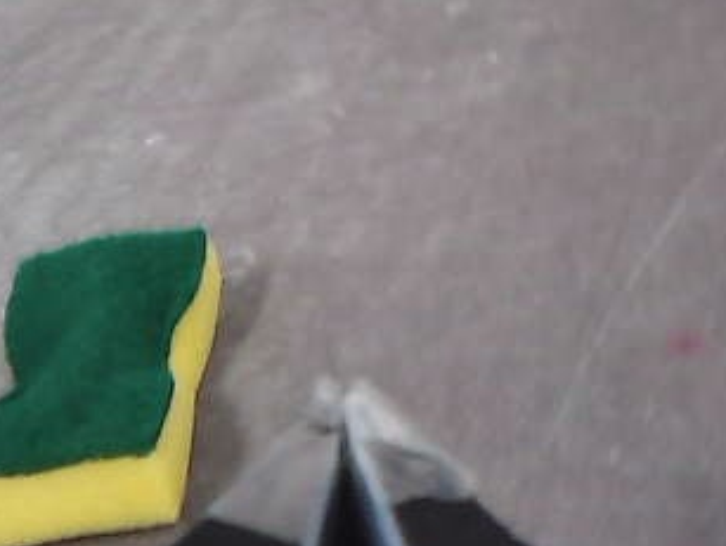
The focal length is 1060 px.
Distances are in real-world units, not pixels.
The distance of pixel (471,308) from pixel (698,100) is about 13cm.
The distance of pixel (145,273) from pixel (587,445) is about 15cm.
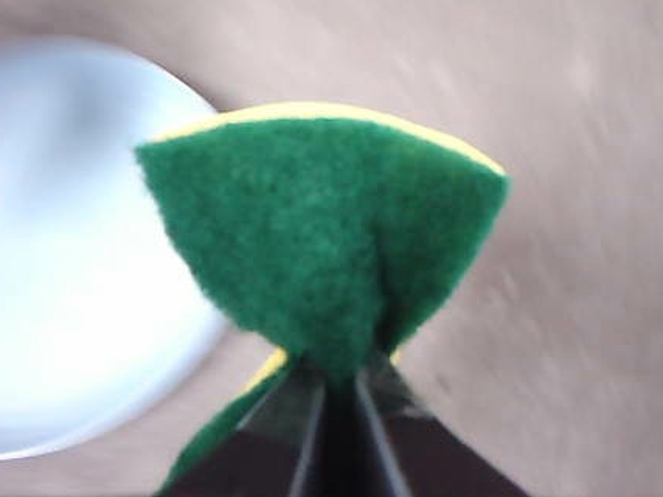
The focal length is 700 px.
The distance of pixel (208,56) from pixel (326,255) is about 28cm.
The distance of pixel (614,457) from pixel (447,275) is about 21cm.
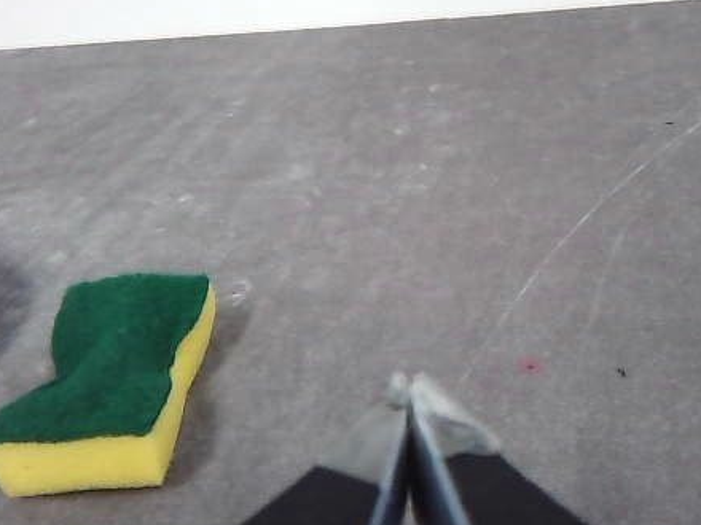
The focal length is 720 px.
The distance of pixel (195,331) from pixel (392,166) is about 21cm.
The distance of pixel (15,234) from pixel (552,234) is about 33cm.
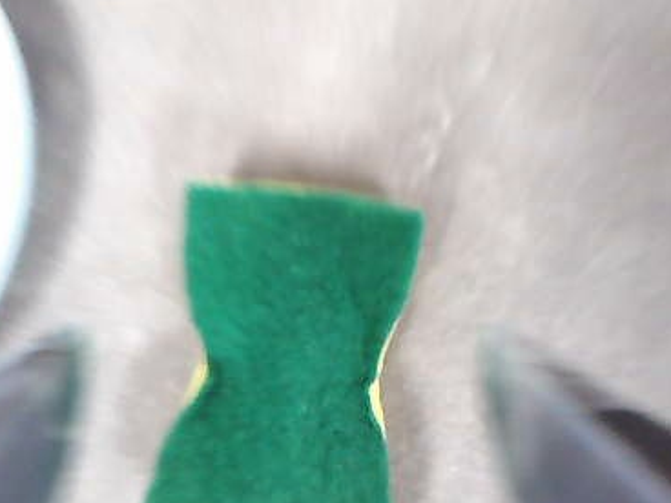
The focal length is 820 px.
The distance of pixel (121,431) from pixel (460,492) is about 10cm.
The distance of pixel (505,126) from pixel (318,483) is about 12cm.
